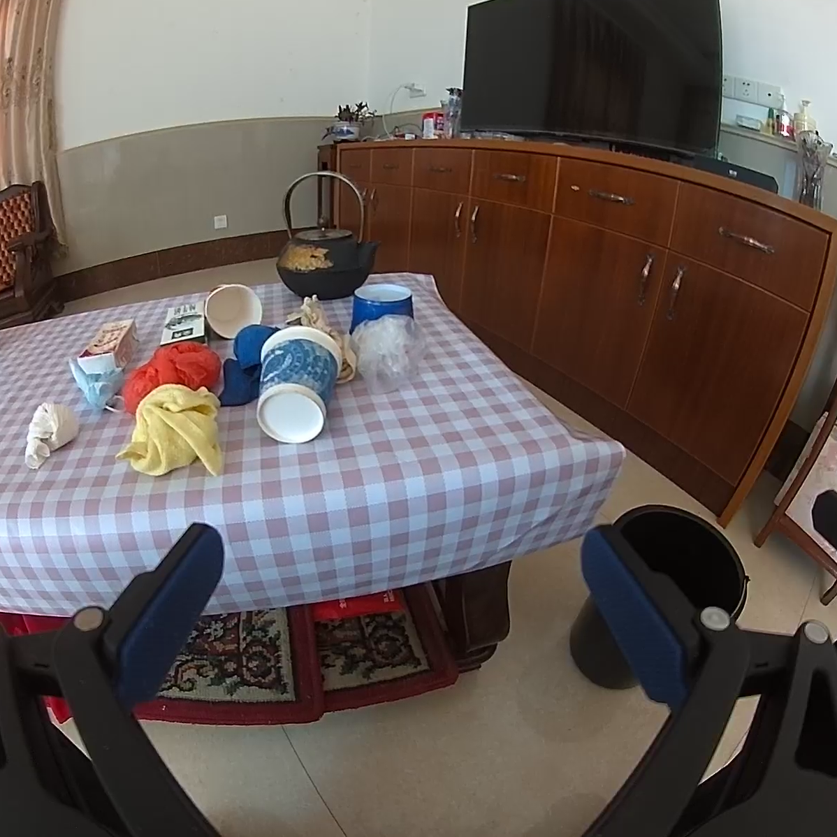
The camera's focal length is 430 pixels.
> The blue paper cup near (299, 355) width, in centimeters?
The blue paper cup near (299, 355) measures 5.9 cm across.
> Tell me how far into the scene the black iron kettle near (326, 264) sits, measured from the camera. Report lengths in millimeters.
The range from the camera to the black iron kettle near (326, 264) is 571 mm.
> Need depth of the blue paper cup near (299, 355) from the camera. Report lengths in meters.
Relative to the camera, the blue paper cup near (299, 355) sits at a depth of 0.336 m.
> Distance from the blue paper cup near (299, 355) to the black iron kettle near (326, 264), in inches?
The straight-line distance between the black iron kettle near (326, 264) and the blue paper cup near (299, 355) is 11.2 in.
